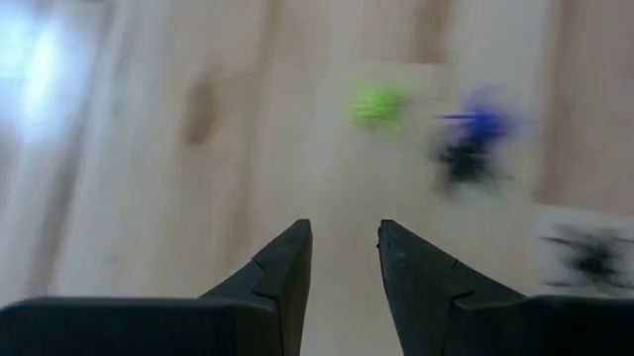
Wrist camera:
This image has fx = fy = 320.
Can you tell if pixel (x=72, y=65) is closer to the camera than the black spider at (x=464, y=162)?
no

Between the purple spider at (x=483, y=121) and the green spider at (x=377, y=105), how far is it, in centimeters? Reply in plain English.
Between the green spider at (x=377, y=105) and the purple spider at (x=483, y=121), the distance is 4.6 cm.

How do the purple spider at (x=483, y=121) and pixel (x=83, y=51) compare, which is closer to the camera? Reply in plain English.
Comparing the purple spider at (x=483, y=121) and pixel (x=83, y=51), the smaller distance from the camera belongs to the purple spider at (x=483, y=121).

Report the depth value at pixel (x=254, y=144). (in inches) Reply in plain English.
Relative to the camera, pixel (x=254, y=144) sits at a depth of 6.1 in.

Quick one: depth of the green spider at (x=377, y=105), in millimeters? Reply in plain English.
Seen from the camera, the green spider at (x=377, y=105) lies at a depth of 147 mm.

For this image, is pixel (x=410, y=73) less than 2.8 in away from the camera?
no

